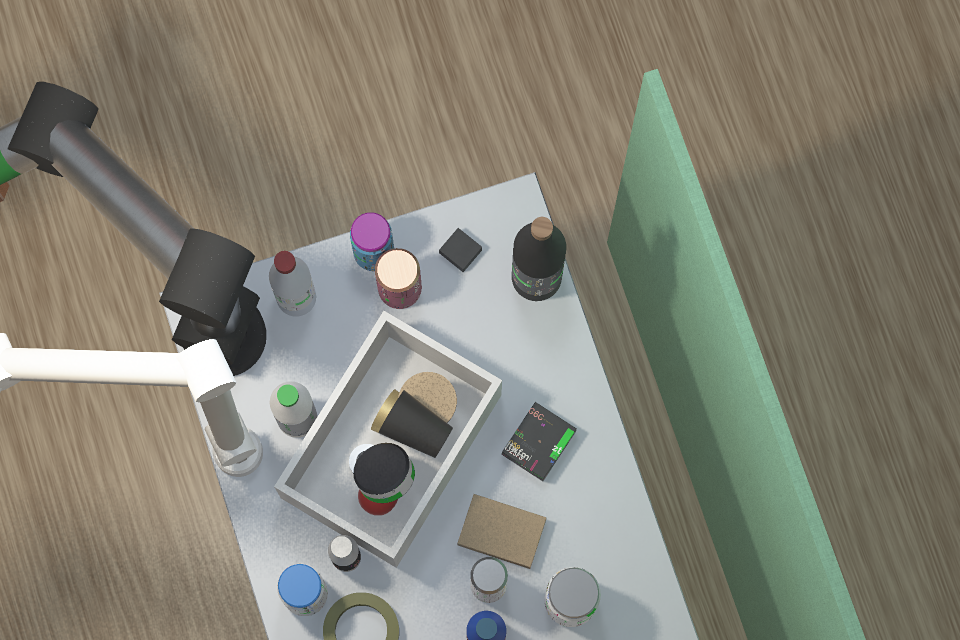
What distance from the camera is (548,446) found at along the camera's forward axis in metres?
3.56

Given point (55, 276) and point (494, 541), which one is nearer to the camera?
point (494, 541)

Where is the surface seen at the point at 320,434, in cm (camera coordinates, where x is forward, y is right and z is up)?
(351.2, -23.2, -16.6)

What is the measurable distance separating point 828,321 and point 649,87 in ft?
3.50

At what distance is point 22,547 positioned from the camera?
4.24 m

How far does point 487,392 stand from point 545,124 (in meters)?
1.04

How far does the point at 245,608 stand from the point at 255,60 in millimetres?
1000

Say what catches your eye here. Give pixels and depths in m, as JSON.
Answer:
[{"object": "bottle", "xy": [293, 409], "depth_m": 3.433}]

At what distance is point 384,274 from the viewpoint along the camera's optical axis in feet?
11.53

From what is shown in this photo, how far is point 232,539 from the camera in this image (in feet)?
13.91

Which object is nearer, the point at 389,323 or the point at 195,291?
the point at 195,291

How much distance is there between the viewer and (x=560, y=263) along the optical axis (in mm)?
3451

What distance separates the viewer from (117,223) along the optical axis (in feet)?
10.76

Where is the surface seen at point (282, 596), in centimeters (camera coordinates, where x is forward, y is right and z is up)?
(341.9, -27.9, -39.1)

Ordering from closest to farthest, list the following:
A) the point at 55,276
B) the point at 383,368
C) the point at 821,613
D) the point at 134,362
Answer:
the point at 134,362
the point at 821,613
the point at 383,368
the point at 55,276

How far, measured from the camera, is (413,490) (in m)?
3.57

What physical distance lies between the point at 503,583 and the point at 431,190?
3.762 ft

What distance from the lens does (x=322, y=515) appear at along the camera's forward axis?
3441 millimetres
